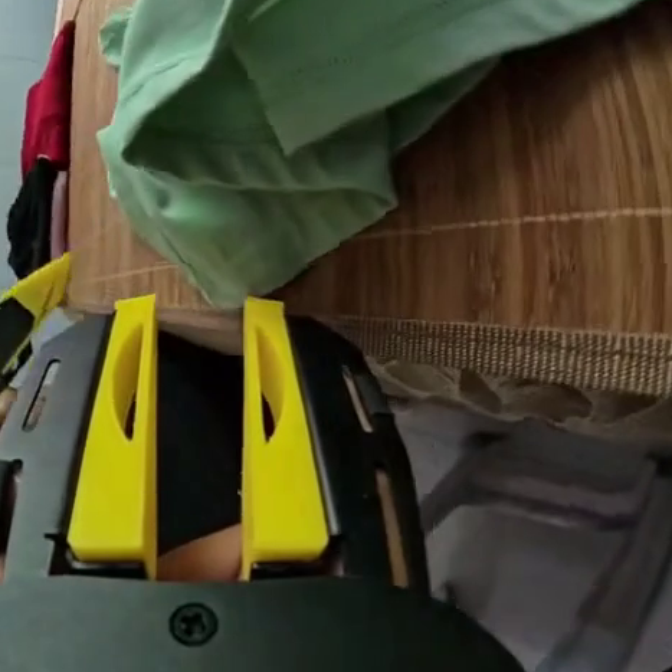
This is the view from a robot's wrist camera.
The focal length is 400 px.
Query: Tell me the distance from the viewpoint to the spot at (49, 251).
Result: 70.5 centimeters
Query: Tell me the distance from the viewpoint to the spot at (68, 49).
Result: 63.7 centimeters
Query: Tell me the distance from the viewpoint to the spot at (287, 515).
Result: 6.6 centimeters
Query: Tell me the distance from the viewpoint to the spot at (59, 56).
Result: 61.4 centimeters
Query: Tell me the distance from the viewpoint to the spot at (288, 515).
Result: 6.6 centimeters
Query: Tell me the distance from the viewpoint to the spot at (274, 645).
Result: 4.4 centimeters
